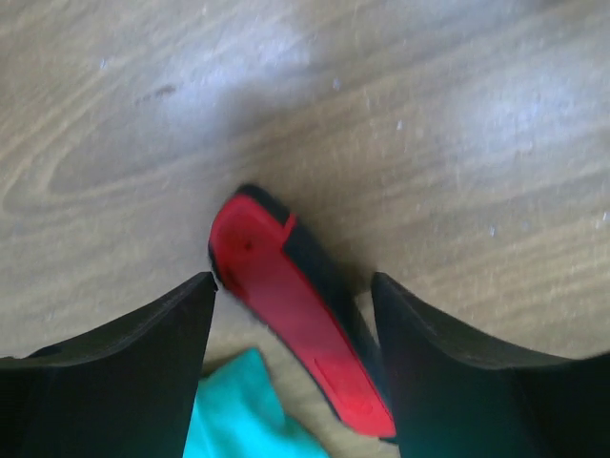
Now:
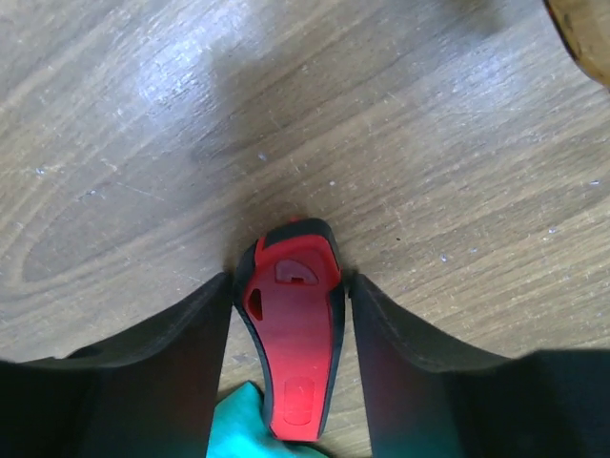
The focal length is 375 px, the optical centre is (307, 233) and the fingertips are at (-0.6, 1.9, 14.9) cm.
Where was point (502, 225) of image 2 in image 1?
[558, 202]
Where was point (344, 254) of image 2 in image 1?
[393, 210]
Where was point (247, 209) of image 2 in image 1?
[306, 141]
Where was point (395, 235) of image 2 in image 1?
[449, 196]
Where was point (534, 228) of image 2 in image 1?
[589, 210]
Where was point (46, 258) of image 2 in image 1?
[81, 166]
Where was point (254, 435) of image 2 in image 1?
[256, 409]
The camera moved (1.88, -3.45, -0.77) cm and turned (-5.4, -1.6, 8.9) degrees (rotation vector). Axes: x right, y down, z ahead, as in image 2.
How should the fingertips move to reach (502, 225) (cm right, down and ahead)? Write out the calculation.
Same point in image 1: (558, 202)
Lens distortion: small
With the camera's turn undone = (558, 202) rotated by (5.4, 1.6, -8.9) degrees = (567, 124)
Disparity in y = 124 - 225 = -101 px
Pixels from centre = 124 - 233 = -109 px
Depth = (focal length * move down - pixels from centre * move ahead) / disparity = (375 * (-3.45) - (-109) * (-0.77)) / (-101) = (-1293.75 - 83.93) / (-101) = -1377.68 / (-101) = 13.6 cm
Right of the camera = (x - centre x) * depth / focal length = (502 - 307) * 13.6 / 375 = 7.1 cm
Down from the camera = (y - centre y) * depth / focal length = (225 - 233) * 13.6 / 375 = -0.3 cm
From the fingertips = (right, down, depth) - fingertips = (7.1, -0.3, 13.6) - (-0.6, 1.9, 14.9) = (7.7, -2.2, -1.3) cm
Between the fingers? no
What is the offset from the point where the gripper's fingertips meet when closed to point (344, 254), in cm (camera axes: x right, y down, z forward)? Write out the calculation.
Same point in image 1: (393, 210)
Lens distortion: small
With the camera's turn undone = (393, 210) rotated by (5.4, 1.6, -8.9) degrees = (398, 160)
Disparity in y = 160 - 254 = -94 px
Pixels from centre = 160 - 233 = -73 px
Depth = (focal length * move down - pixels from centre * move ahead) / disparity = (375 * (-3.45) - (-73) * (-0.77)) / (-94) = (-1293.75 - 56.21) / (-94) = -1349.96 / (-94) = 14.4 cm
Right of the camera = (x - centre x) * depth / focal length = (344 - 307) * 14.4 / 375 = 1.4 cm
Down from the camera = (y - centre y) * depth / focal length = (254 - 233) * 14.4 / 375 = 0.8 cm
From the fingertips = (right, down, depth) - fingertips = (1.4, 0.8, 14.4) - (-0.6, 1.9, 14.9) = (2.0, -1.1, -0.5) cm
Between the fingers? maybe
